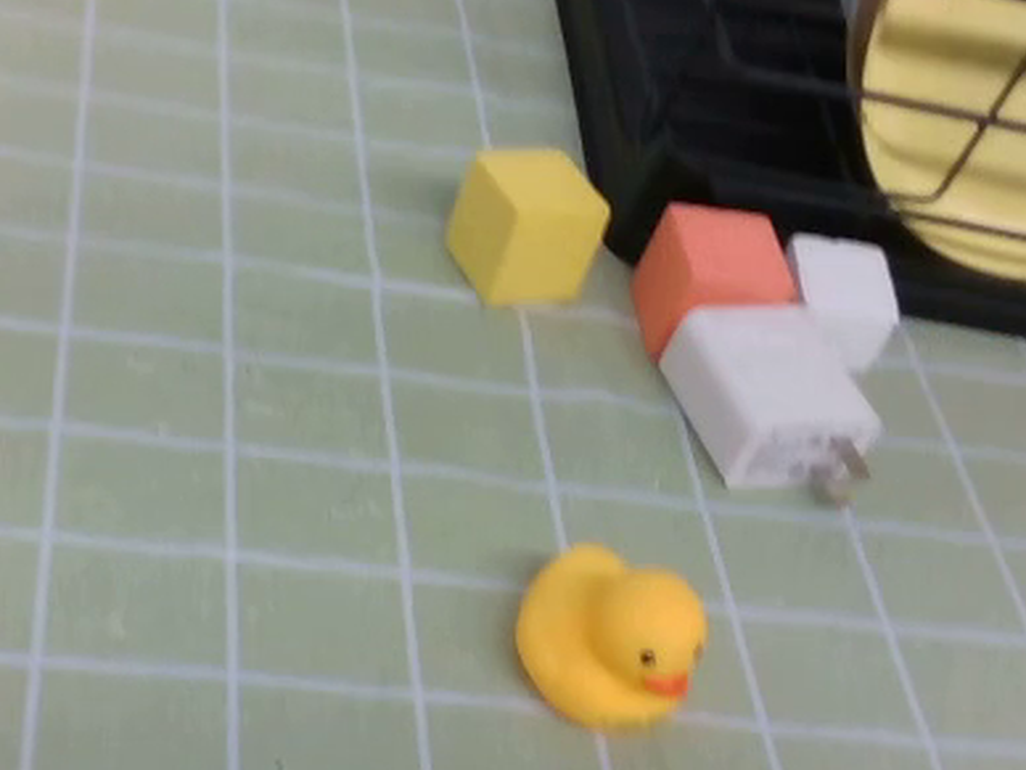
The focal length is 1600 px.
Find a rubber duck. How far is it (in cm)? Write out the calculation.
Pixel: (612, 641)
Edge pixels: (519, 609), (691, 671)
Apparent span = √((691 − 519)² + (671 − 609)²) = 183 px
Real span ≈ 4.8 cm
Depth = focal length × real span ÷ apparent span = 1600 × 4.8 ÷ 183 = 42.0 cm
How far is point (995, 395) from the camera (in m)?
0.550
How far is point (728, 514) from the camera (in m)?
0.474
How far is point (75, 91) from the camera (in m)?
0.527
